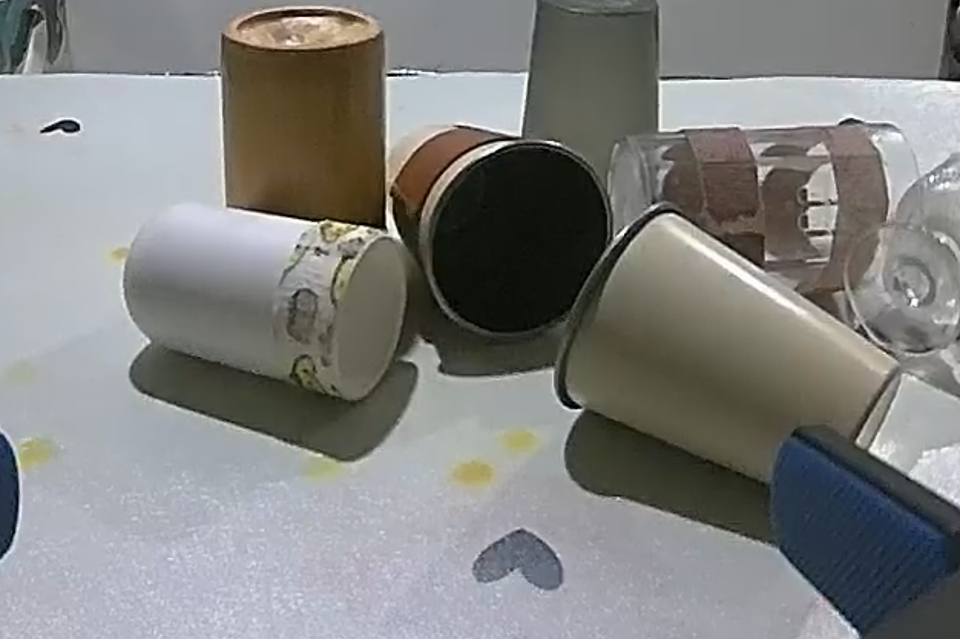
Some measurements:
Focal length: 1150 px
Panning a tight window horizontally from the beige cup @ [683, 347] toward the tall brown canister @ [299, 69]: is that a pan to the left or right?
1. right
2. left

2.

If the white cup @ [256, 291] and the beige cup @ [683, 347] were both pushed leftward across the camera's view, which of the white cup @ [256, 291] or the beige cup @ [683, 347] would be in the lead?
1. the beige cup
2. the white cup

2.

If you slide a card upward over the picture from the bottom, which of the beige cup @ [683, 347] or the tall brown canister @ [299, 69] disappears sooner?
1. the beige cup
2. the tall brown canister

1.

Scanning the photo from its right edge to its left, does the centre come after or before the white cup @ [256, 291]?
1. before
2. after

1.

